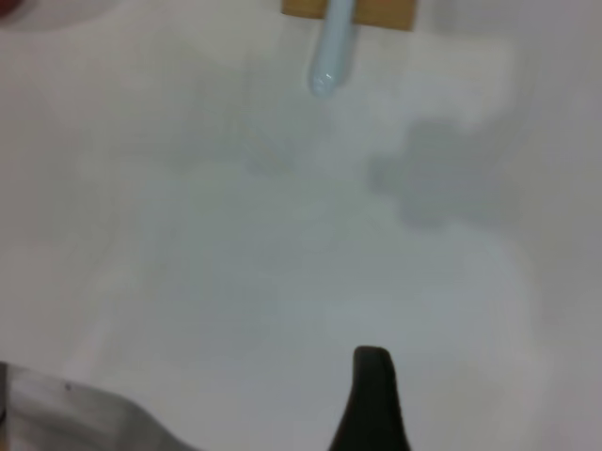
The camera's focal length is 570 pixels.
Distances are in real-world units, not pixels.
Measured point to point, point (x=120, y=269) and point (x=286, y=343) are 11 cm apart.
Measured point to point, point (x=88, y=130) and point (x=514, y=230) are 25 cm apart.
Measured point to point, point (x=450, y=318) and point (x=422, y=184) are 8 cm apart.
The camera depth at point (x=516, y=326) is 32 cm.
Measured from the camera, point (x=120, y=269) is 36 cm away.
Along the camera's viewing axis, point (x=422, y=184) is 31 cm out.
From the lens, point (x=88, y=130) is about 34 cm away.
Seen from the camera, point (x=514, y=230) lies at a depth of 31 cm.
